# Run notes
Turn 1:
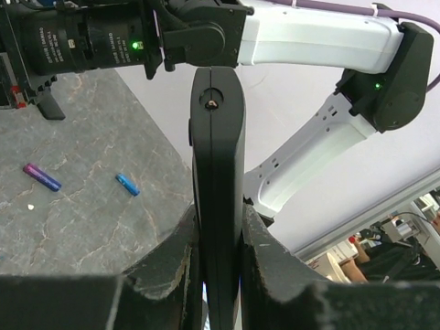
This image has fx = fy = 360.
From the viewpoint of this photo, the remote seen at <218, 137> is 8.3 centimeters away.
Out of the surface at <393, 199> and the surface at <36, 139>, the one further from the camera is the surface at <393, 199>.
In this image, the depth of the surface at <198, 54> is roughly 32.3 centimeters.
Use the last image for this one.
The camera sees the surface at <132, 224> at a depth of 50.5 centimeters.
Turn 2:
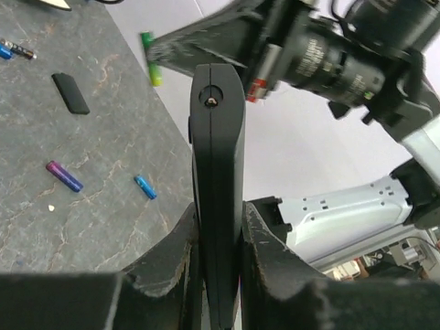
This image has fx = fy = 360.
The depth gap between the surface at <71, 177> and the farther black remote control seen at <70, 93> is 8.6 centimeters.
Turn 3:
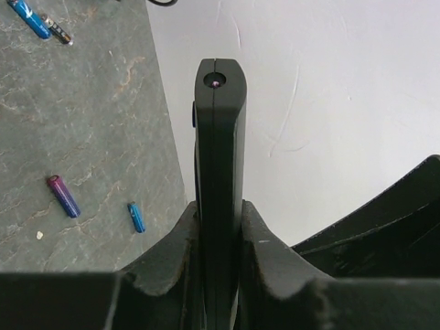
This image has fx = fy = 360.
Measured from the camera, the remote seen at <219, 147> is 9.0 centimeters away.
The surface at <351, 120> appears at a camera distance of 73.9 centimeters.
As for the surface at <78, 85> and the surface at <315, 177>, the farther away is the surface at <315, 177>.
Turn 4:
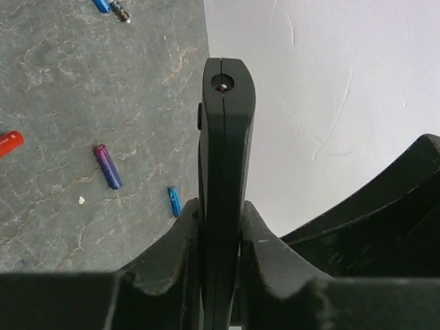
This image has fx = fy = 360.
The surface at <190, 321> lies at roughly 8.7 centimeters from the camera.
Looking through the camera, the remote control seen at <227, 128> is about 8.2 centimeters away.
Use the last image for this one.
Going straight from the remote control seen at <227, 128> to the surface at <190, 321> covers 4.7 centimeters.
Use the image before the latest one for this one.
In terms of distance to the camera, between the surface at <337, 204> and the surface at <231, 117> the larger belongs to the surface at <337, 204>.
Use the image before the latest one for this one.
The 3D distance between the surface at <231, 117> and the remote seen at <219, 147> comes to 0.8 centimeters.
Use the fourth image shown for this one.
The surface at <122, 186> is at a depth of 35.1 centimeters.
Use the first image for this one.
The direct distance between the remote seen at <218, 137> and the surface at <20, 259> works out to 31.6 centimeters.
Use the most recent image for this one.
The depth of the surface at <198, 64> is 63.4 centimeters.
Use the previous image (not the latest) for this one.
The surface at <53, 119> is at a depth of 32.9 centimeters.
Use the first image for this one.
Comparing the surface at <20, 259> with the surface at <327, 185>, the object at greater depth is the surface at <327, 185>.
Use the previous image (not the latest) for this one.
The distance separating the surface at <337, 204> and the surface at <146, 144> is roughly 44.4 centimeters.
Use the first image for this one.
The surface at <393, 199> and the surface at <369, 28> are 57.1 centimeters apart.
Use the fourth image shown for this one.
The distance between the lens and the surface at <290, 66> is 72.1 centimeters.
